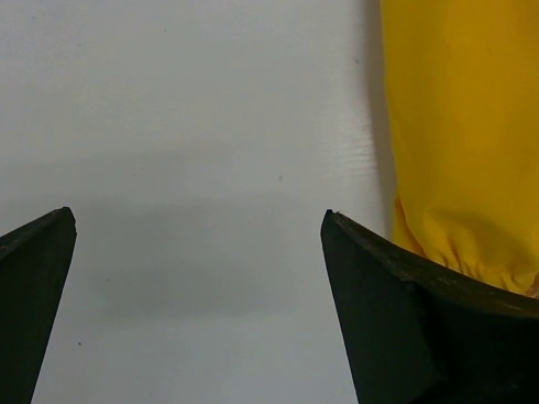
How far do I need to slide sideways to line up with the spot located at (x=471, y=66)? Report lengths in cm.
Right by 14.2 centimetres
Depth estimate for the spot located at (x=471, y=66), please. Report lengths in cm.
22.5 centimetres
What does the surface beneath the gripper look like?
The surface is smooth, flat and pale grey or off-white, with a few small dark specks.
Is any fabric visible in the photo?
Yes, some fabric is visible in the photo.
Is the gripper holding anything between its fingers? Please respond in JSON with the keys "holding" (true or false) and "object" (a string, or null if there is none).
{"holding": false, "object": null}
